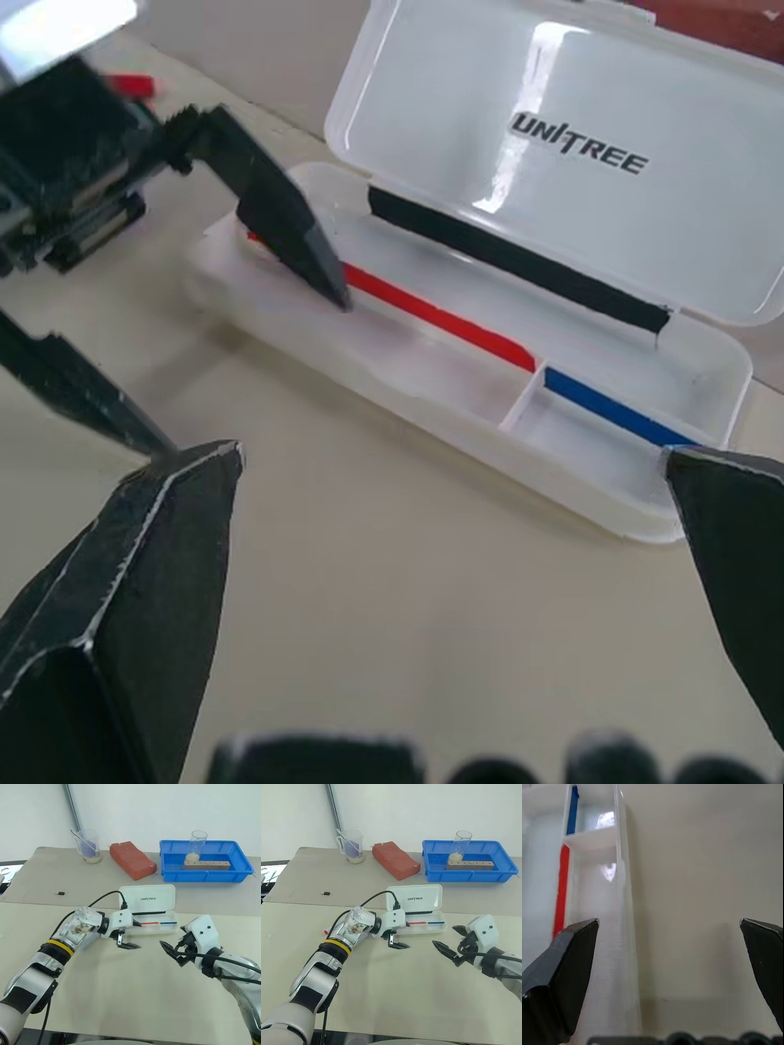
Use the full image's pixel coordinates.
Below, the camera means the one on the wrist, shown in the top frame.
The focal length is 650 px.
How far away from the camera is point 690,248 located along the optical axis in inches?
9.36

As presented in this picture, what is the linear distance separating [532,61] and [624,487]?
0.169 metres

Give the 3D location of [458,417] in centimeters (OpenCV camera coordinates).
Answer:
(2.1, 0.8, 20.5)

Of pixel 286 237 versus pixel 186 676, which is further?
pixel 286 237

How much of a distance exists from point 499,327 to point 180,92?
0.230m

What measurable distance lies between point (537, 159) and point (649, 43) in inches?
2.22

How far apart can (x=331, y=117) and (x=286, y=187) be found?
0.282ft

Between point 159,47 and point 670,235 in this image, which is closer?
point 670,235

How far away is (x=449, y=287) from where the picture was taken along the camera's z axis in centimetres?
26.2

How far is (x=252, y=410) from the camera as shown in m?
0.220

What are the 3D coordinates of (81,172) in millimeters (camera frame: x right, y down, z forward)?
(-83, -59, 175)

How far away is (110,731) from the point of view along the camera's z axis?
6.1 cm

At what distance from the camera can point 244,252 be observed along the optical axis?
0.852ft

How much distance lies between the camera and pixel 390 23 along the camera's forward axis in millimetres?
274

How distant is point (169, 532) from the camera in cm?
7.3

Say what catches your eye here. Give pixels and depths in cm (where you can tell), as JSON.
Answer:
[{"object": "red marker", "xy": [131, 83]}, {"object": "blue pen", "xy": [611, 417], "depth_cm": 22.6}, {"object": "thin red pen", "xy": [438, 318], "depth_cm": 24.6}]

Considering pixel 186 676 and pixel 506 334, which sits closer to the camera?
pixel 186 676

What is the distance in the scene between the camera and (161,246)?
0.874ft
